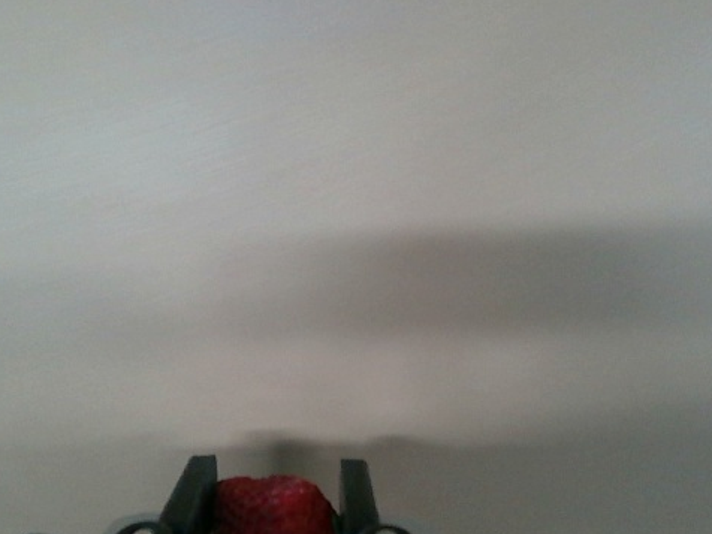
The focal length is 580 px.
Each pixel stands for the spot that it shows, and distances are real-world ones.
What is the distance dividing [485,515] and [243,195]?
12.6 centimetres

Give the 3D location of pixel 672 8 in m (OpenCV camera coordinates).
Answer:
(0.086, -0.071, 0.164)

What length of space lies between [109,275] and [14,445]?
70 mm

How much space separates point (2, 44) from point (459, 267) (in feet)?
0.518

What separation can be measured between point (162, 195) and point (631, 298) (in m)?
0.144

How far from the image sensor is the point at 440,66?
16.9cm

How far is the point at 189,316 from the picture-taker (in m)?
0.181

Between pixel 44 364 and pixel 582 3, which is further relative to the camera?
pixel 44 364

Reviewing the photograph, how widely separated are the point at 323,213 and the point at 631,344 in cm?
9.9

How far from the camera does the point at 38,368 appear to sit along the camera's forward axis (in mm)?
186

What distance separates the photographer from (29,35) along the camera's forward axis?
174 mm

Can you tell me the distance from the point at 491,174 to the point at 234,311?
0.088 m

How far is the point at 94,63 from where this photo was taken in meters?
0.174

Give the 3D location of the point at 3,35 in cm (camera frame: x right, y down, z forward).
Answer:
(-11.0, -7.3, 17.4)

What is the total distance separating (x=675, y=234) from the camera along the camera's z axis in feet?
0.560

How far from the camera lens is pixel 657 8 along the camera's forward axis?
6.47 inches

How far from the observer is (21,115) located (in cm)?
17.7

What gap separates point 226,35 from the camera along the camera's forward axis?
171mm

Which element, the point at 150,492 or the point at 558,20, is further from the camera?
the point at 150,492

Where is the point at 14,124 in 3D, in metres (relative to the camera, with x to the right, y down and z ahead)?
(-0.109, -0.045, 0.177)
